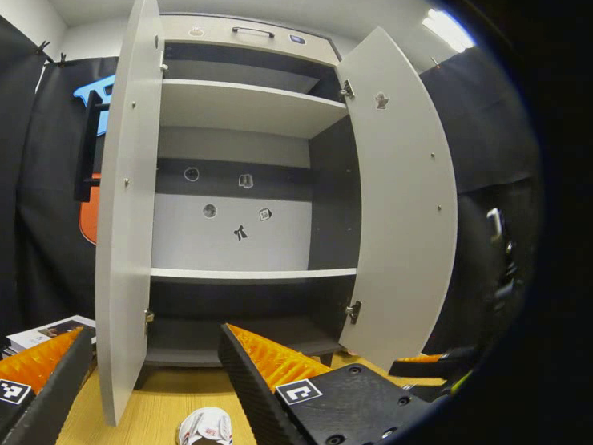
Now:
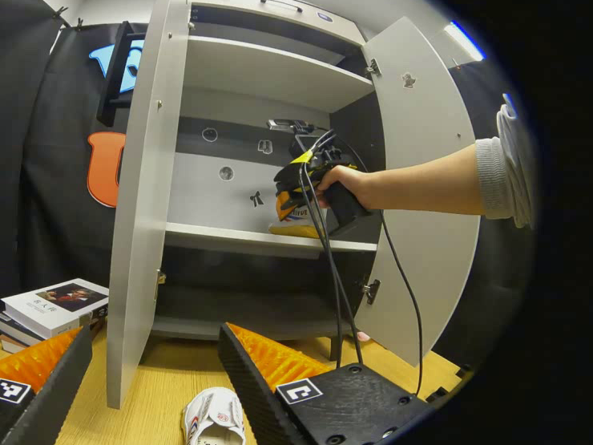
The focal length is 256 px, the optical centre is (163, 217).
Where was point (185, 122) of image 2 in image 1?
[166, 163]
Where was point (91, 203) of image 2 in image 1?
[85, 243]
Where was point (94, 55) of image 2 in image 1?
[78, 93]
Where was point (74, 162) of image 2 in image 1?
[66, 204]
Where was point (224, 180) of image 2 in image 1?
[208, 217]
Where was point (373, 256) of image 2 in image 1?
[353, 279]
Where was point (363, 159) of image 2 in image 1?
[340, 185]
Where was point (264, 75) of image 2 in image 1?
[239, 111]
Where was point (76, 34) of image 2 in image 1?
[60, 70]
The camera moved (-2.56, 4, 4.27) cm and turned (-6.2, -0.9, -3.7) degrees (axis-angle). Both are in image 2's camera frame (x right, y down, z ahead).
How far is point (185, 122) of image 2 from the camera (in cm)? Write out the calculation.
In image 1: (166, 163)
Lens distortion: too large to triangulate
Estimated depth ≈ 64.5 cm
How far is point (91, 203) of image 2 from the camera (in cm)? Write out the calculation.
In image 1: (85, 243)
Lens distortion: small
Without the rotation = (85, 243) rotated by (6.2, 0.9, 3.7) degrees = (89, 210)
Parallax in y = 210 - 203 = 7 px, too small to triangulate
Estimated depth ≈ 77.1 cm
